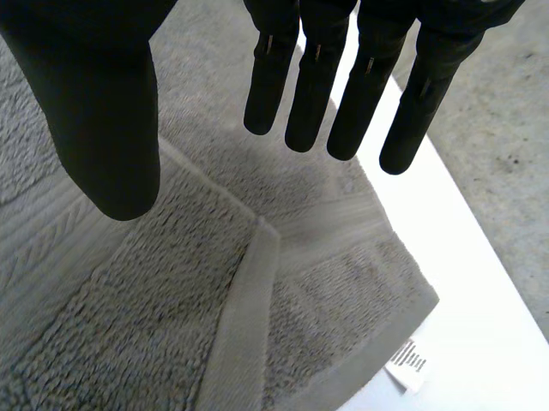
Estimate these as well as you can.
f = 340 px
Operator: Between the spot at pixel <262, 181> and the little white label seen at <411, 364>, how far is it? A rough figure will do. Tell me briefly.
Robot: About 15cm apart.
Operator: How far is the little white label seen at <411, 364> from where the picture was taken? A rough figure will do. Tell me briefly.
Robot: 22cm.
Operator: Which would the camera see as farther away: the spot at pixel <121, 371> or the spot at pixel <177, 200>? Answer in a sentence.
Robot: The spot at pixel <177, 200> is the more distant one.
